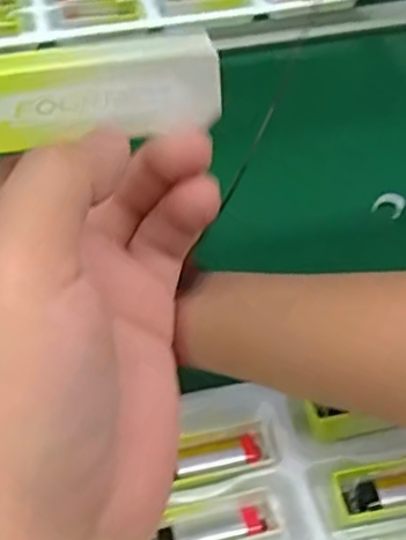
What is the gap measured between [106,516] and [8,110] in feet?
0.377

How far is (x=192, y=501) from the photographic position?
37.4 centimetres

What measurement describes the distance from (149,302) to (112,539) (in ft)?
0.237

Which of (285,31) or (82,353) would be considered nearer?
(82,353)

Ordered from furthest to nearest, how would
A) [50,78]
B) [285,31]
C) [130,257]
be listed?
[285,31] → [130,257] → [50,78]

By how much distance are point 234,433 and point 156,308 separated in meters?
0.209

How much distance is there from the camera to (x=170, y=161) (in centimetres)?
20.2

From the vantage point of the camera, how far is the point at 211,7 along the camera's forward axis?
2.423ft

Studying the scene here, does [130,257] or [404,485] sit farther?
[404,485]

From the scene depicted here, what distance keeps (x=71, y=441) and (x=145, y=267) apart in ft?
0.253

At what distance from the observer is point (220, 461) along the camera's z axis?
1.273 ft

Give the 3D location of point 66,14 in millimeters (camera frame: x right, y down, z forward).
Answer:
(-139, -259, 722)

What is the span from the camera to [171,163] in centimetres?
20.2

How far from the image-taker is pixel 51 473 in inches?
5.86

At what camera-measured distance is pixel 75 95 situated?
199 mm

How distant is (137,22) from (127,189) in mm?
553

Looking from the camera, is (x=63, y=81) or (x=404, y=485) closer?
(x=63, y=81)

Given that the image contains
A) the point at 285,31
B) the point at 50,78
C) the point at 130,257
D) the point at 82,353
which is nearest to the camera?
the point at 82,353

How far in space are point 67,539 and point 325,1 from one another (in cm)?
70.0

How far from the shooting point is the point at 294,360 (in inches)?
12.69

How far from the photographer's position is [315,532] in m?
0.358

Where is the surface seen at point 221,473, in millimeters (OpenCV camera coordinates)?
(10, 115, 383)

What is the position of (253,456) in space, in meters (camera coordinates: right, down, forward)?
(0.029, 0.106, 0.389)
